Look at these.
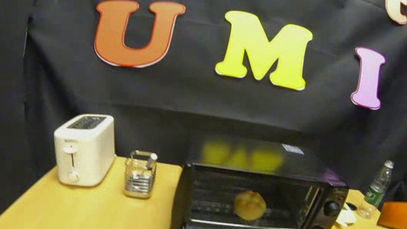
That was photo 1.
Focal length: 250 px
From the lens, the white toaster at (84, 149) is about 0.533m away.
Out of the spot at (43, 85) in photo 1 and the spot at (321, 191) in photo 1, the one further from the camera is the spot at (43, 85) in photo 1.
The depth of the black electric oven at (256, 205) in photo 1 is 0.441m.
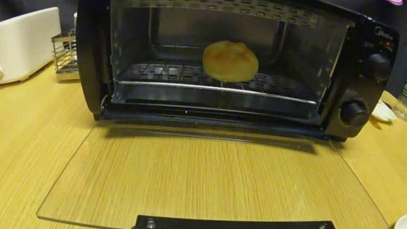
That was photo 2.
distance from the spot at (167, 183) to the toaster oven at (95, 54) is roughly 0.166m
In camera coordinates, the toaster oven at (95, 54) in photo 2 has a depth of 0.233m.
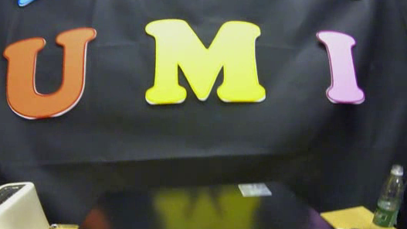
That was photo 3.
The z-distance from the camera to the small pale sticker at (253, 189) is 0.359m.
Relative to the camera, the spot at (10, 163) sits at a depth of 0.557m.
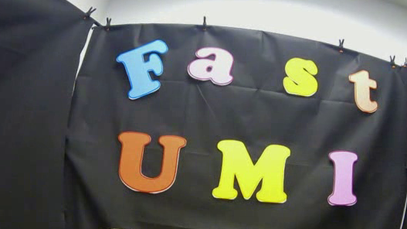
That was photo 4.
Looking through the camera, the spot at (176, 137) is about 1.083m away.
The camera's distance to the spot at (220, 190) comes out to 1.001m.
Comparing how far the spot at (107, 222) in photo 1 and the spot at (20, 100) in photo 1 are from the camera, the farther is the spot at (20, 100) in photo 1.
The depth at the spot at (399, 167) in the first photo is 0.862m.
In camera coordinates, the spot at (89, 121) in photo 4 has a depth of 1.076m.
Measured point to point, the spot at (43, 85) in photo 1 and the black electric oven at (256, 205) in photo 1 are 0.836m apart.
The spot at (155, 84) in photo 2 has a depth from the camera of 0.268m.
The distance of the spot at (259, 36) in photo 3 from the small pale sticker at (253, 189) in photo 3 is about 0.555m.
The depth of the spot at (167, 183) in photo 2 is 0.203m.
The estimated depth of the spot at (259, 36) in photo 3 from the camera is 0.721m.
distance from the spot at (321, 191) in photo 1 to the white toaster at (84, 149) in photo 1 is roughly 0.525m
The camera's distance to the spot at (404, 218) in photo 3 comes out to 0.675m.
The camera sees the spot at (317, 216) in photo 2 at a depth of 0.179m.
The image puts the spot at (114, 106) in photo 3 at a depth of 0.635m.
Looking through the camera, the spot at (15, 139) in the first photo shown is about 0.713m away.
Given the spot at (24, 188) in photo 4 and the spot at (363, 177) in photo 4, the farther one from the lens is the spot at (363, 177) in photo 4.
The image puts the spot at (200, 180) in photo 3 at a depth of 0.657m.
